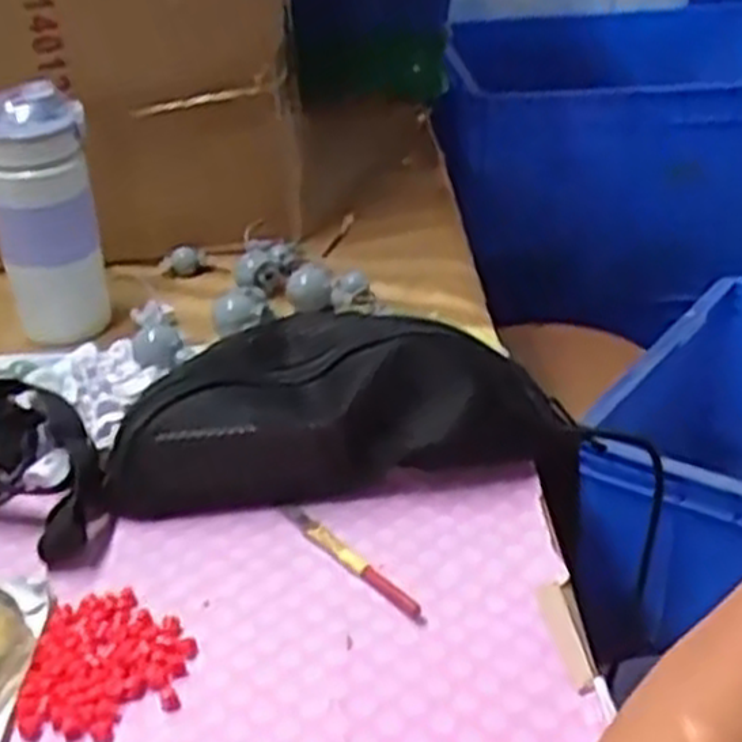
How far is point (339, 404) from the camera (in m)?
0.618
